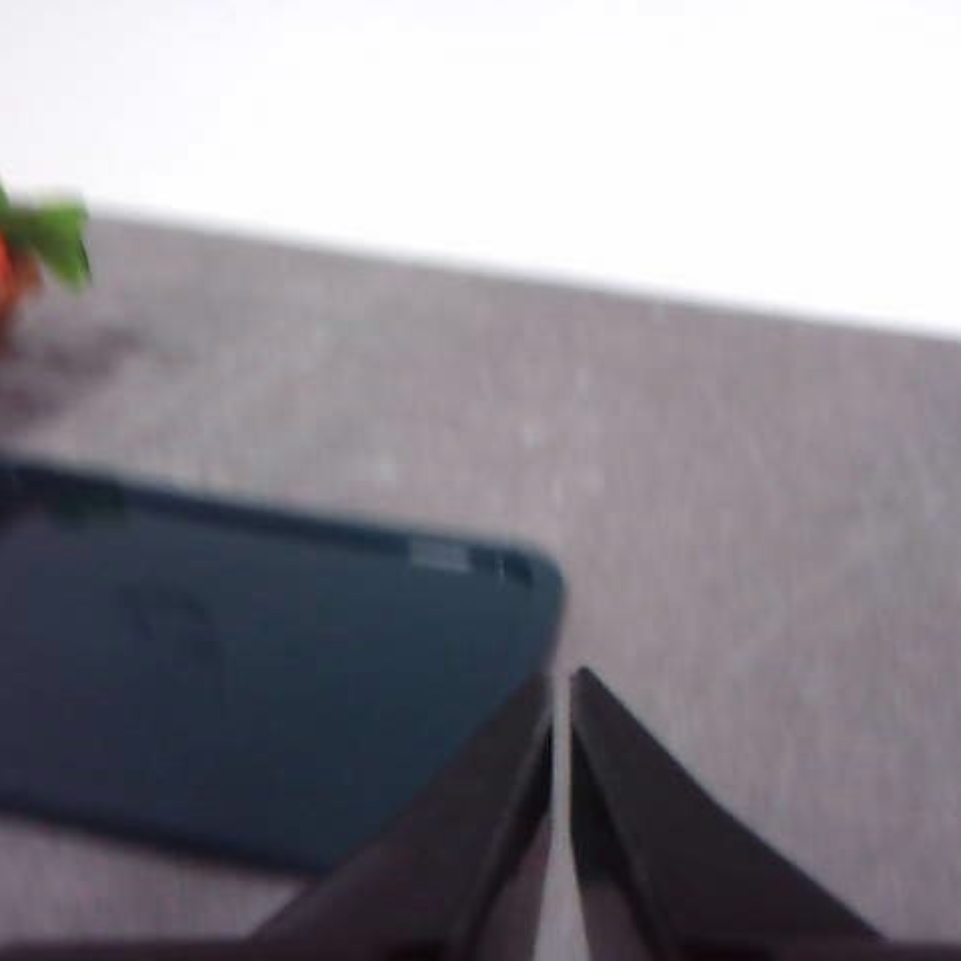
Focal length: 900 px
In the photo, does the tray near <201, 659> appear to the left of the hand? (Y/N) Y
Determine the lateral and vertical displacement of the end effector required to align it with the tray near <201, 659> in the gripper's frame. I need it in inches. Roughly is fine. 5 inches to the left; 4 inches down
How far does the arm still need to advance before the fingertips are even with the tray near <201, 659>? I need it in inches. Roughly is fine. 6 inches
